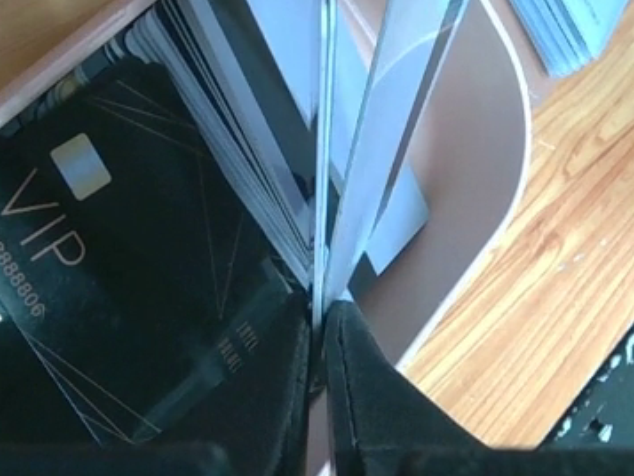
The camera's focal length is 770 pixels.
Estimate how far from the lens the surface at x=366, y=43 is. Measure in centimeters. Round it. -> 22 centimeters
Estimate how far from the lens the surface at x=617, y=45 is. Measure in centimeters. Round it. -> 30 centimeters
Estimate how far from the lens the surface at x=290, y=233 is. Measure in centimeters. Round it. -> 18 centimeters
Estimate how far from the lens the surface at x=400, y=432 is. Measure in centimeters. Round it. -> 8 centimeters
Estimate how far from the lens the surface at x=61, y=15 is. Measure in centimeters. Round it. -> 17 centimeters
